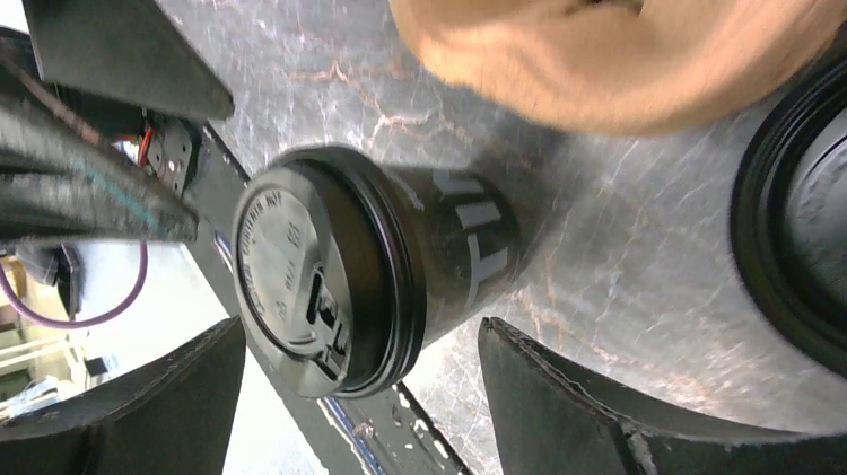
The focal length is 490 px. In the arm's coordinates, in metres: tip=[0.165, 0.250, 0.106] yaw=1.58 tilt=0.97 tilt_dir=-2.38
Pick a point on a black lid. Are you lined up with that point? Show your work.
Black lid: at (788, 208)
Spot straight below the gripper: (360, 327)
Error right in the picture ≈ 0.089 m
Error up in the picture ≈ 0.036 m
Picture right, in the arm's axes = (cos(yaw), sin(yaw)) = (cos(1.58), sin(1.58)) = (-0.009, 1.000)
Picture up, in the arm's axes = (-sin(yaw), cos(yaw)) = (-1.000, -0.009)
Move = error right · picture right + error up · picture up = 0.089 · (-0.009, 1.000) + 0.036 · (-1.000, -0.009) = (-0.037, 0.089) m
New position = tip + move = (0.165, 0.250) + (-0.037, 0.089) = (0.128, 0.339) m
Length of the move = √((-0.037)² + 0.089²) = 0.096 m
Lined up (within 0.02 m)? 0.096 ≥ 0.02, so no
